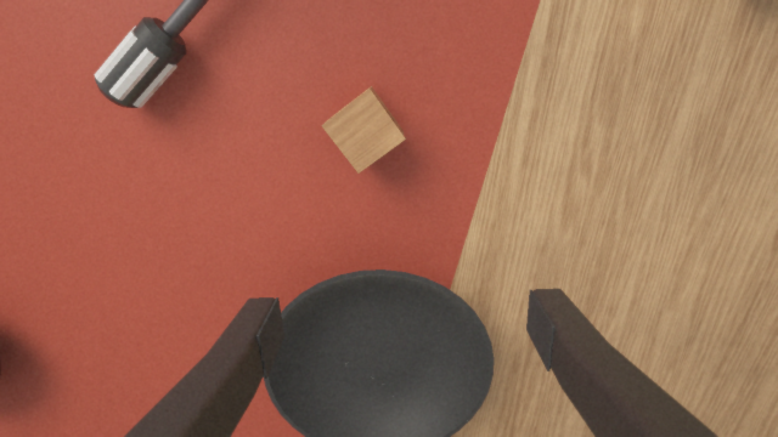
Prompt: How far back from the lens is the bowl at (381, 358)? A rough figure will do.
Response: 27 centimetres.

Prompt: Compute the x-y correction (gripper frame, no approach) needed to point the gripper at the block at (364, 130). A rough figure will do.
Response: Left: 2 centimetres; up: 5 centimetres.

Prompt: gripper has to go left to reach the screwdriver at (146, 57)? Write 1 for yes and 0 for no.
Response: 1

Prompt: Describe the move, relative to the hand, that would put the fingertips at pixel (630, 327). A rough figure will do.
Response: Right: 15 centimetres; down: 8 centimetres; forward: 11 centimetres.

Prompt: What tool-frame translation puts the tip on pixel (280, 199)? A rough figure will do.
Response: Left: 7 centimetres; up: 1 centimetre; forward: 11 centimetres.

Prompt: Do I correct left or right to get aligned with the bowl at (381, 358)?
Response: Left.

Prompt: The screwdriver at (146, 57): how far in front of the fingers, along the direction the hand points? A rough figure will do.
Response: 8 centimetres.

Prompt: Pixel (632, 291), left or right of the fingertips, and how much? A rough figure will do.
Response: Right: 15 centimetres.

